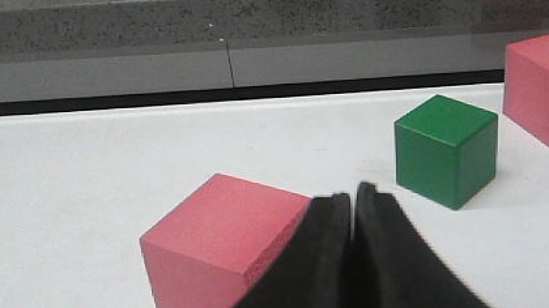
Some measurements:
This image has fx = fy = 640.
Question: Give me the width of the green cube located at 445,137, please. I need it in centimeters. Roughly is fine.
Answer: About 6 cm.

